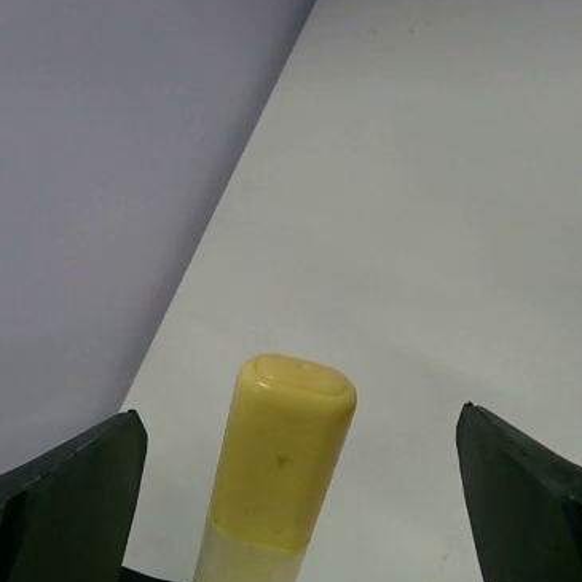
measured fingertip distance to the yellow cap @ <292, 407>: 1 inch
